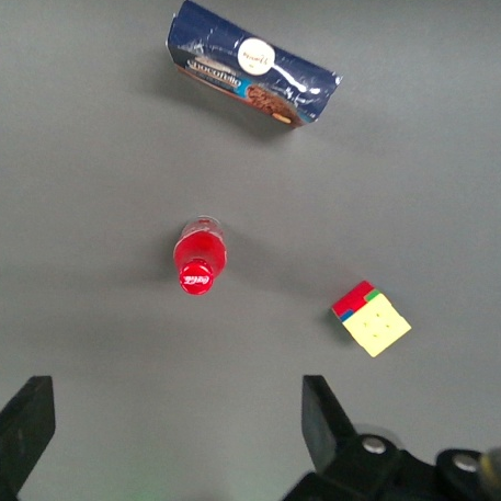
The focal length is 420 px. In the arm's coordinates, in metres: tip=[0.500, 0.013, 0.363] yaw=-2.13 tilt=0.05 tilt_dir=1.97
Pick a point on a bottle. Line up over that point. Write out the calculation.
Bottle: pixel (201, 251)
Going straight down, the gripper lands at: (196, 263)
Error right in the picture: about 0.003 m
Error up in the picture: about 0.004 m
Picture right, in the arm's axes = (cos(yaw), sin(yaw)) = (cos(-2.13), sin(-2.13)) = (-0.531, -0.848)
Picture up, in the arm's axes = (-sin(yaw), cos(yaw)) = (0.848, -0.531)
Move = error right * picture right + error up * picture up = 0.003 * (-0.531, -0.848) + 0.004 * (0.848, -0.531) = (0.002, -0.005) m
Target = tip + move = (0.500, 0.013) + (0.002, -0.005) = (0.502, 0.008) m
Length of the move = sqrt(0.002^2 + (-0.005)^2) = 0.005 m
Already lined up (within 0.02 m)? 0.005 < 0.02, so yes
